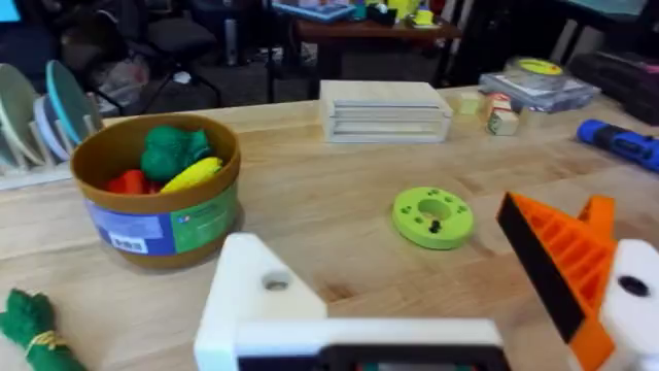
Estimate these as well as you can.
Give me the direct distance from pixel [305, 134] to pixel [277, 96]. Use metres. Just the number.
2.32
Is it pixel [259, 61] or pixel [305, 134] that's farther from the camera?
pixel [259, 61]
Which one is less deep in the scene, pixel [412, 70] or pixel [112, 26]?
pixel [112, 26]
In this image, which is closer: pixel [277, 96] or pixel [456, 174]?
pixel [456, 174]
